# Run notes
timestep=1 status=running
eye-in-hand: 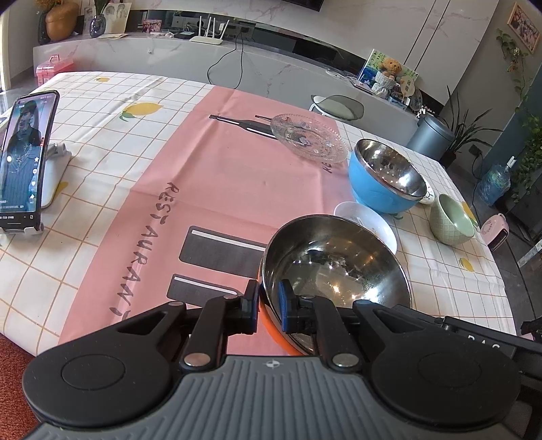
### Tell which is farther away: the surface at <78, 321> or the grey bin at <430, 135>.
the grey bin at <430, 135>

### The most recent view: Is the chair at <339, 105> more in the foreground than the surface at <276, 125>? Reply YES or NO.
NO

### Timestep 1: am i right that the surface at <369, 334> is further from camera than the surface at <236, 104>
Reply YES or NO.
NO

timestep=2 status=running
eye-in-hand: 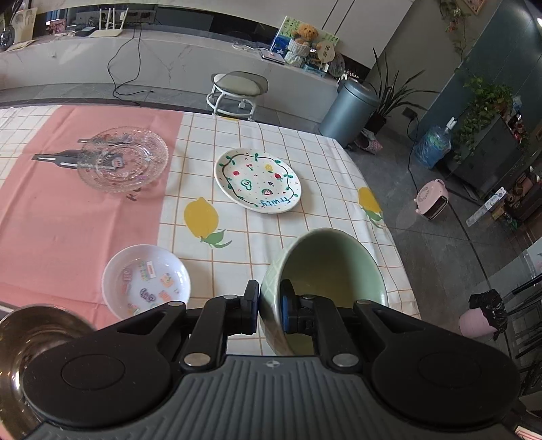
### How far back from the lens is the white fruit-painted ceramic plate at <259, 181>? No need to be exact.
0.43 m

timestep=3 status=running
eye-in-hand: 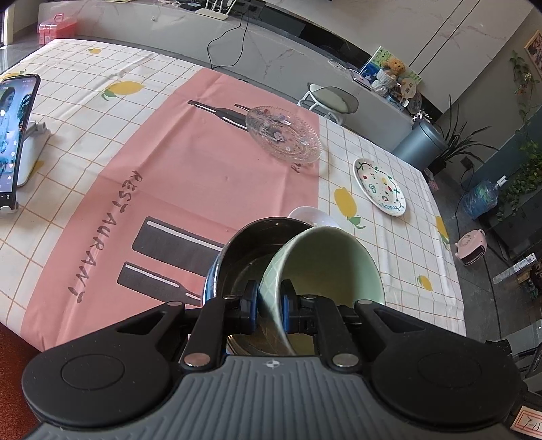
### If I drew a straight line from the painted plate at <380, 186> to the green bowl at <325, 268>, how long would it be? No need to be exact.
0.37 m

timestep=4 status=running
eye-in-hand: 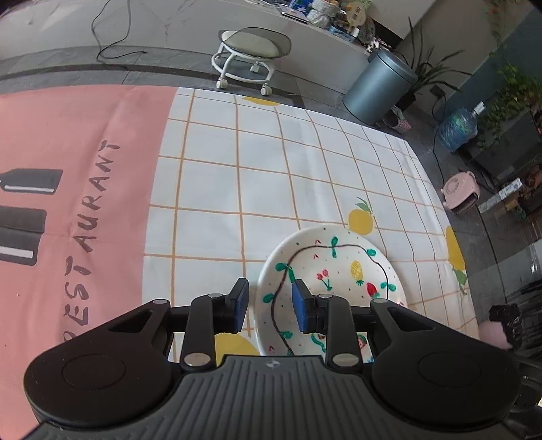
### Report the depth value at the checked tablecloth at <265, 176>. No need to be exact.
0.22 m

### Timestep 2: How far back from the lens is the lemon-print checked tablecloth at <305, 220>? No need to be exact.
0.42 m

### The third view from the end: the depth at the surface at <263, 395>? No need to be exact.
0.05 m

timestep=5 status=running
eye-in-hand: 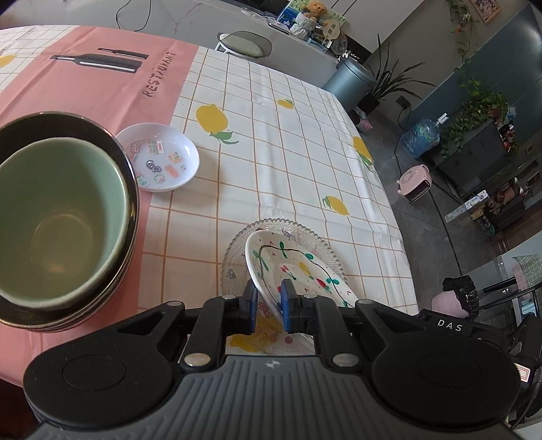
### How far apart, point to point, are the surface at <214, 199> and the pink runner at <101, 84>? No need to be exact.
0.24 m

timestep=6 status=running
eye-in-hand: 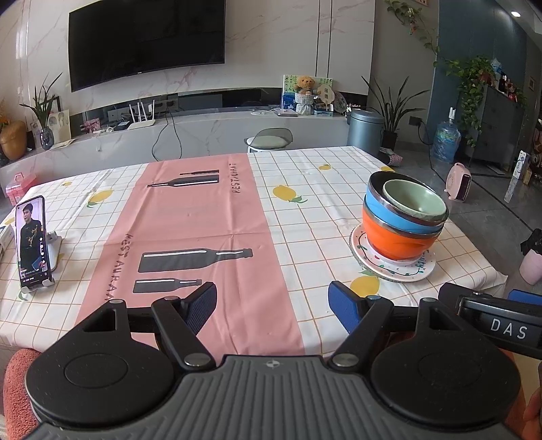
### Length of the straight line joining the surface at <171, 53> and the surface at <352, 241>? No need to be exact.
1.70 m

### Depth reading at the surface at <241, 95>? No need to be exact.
1.69 m

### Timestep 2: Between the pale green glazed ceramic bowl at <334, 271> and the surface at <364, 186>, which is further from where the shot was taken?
the surface at <364, 186>

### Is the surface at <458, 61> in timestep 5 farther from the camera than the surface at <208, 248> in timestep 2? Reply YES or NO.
YES

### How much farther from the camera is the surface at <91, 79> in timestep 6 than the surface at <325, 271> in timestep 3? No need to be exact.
1.06 m

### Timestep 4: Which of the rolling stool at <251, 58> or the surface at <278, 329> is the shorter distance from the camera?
the surface at <278, 329>

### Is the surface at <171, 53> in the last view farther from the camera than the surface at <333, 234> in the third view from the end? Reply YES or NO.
YES

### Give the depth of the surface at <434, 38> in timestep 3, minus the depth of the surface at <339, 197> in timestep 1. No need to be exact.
0.67 m

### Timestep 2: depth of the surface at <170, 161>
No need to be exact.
0.38 m

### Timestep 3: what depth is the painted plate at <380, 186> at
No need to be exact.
0.49 m

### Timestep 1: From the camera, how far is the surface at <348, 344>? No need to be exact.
0.07 m

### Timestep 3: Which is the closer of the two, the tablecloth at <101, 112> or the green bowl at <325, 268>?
the green bowl

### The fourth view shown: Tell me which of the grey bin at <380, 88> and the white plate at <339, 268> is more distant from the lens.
the grey bin

